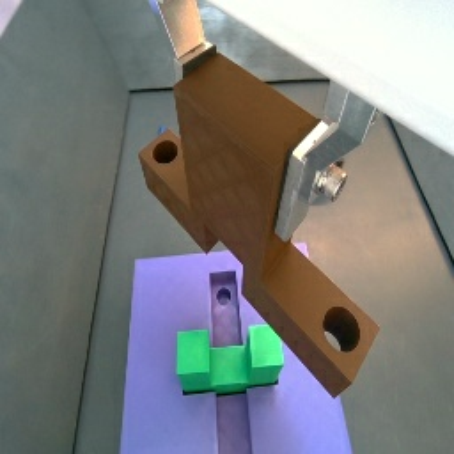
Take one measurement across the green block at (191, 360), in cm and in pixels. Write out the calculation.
Physical size ≈ 2.8 cm
Edges: (178, 360), (208, 360)
Size in pixels = 208 − 178 = 30 px
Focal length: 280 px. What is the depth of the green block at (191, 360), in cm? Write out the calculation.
Depth = focal length × physical size ÷ size in pixels = 280 × 2.8 ÷ 30 = 26.1 cm
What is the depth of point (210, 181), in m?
0.16
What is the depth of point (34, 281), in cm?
33.9
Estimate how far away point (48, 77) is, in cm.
45.2
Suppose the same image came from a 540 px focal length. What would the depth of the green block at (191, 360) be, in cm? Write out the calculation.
Depth = focal length × physical size ÷ size in pixels = 540 × 2.8 ÷ 30 = 50.4 cm
